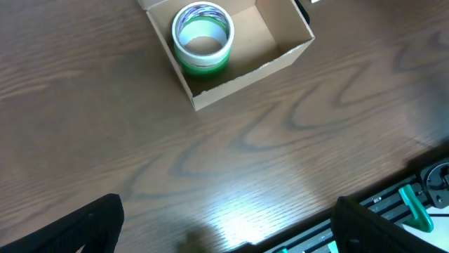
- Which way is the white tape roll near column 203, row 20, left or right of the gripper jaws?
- left
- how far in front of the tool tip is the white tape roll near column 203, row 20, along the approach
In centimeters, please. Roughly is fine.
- 33 cm
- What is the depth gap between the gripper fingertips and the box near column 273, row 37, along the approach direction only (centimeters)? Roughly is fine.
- 37 cm
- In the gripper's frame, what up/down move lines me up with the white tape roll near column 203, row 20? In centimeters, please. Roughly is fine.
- up by 6 cm
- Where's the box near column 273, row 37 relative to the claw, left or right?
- right
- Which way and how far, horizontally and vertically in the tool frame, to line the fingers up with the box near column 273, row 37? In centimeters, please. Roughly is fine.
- right by 9 cm and up by 4 cm
